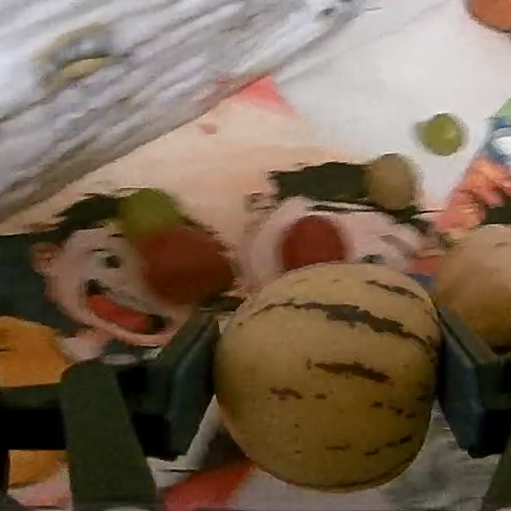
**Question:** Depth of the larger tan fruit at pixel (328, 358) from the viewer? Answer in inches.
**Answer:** 4.7 inches

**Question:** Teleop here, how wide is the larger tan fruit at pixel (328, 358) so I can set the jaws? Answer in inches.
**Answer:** 1.7 inches

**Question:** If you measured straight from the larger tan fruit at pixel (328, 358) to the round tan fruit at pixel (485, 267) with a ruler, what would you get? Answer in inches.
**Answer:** 6.3 inches

